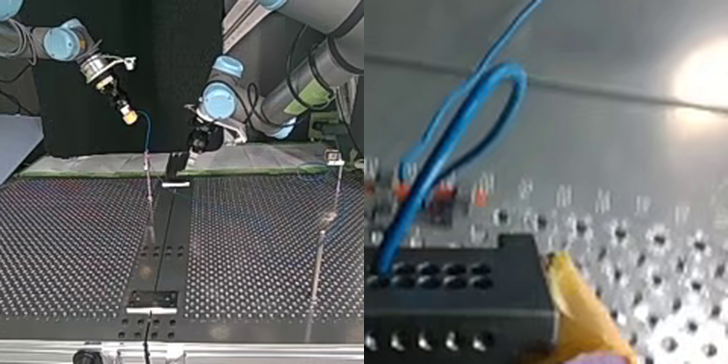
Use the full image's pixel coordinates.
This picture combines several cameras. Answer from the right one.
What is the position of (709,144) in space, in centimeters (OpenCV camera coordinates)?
(8.2, -1.9, 45.0)

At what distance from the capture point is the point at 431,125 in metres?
0.414

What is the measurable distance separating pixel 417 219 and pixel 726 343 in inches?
6.54

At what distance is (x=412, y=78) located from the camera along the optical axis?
1.377ft

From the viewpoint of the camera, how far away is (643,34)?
17.63 inches

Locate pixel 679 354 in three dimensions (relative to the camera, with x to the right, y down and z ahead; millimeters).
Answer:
(65, 86, 436)

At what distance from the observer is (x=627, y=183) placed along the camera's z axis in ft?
1.439

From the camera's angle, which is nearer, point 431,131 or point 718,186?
point 431,131

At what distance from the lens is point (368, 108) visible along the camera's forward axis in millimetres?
413

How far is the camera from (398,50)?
1.376 ft

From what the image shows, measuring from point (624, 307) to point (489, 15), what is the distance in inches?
6.45

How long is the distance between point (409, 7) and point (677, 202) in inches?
6.68

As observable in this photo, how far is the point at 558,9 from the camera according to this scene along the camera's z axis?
44.0 centimetres

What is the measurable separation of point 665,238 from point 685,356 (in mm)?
59

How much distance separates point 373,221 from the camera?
1.340ft
